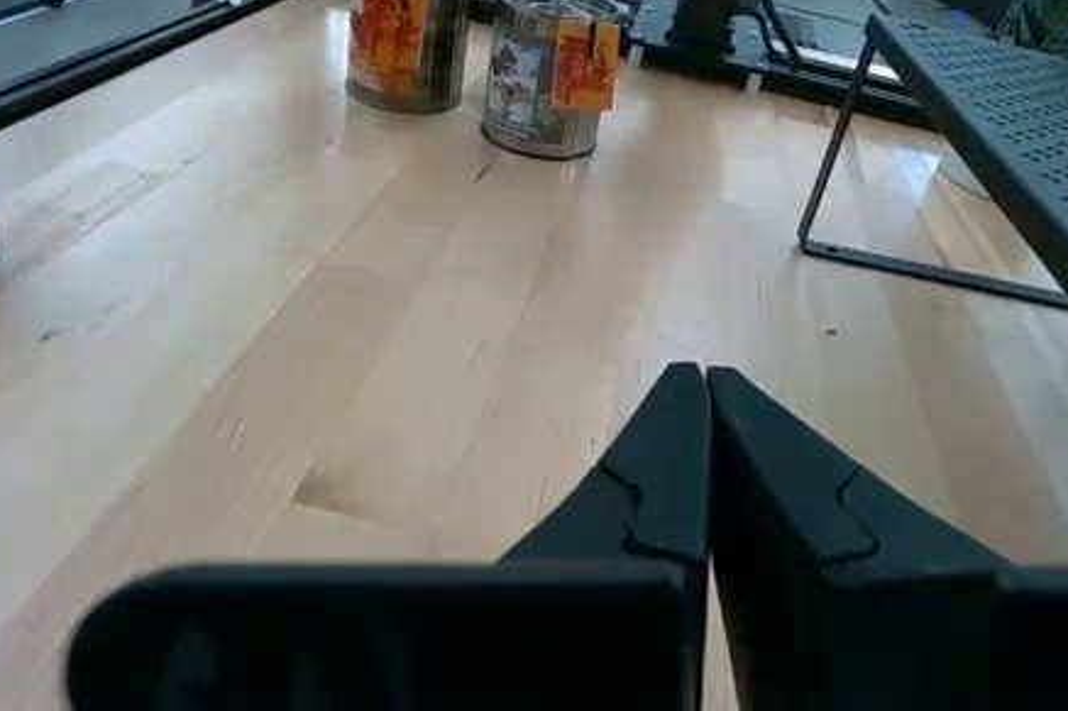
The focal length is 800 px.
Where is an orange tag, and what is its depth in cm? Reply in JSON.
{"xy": [585, 52], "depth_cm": 46.2}
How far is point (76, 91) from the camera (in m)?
0.454
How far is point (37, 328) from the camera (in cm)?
28.3
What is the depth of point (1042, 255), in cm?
21.7
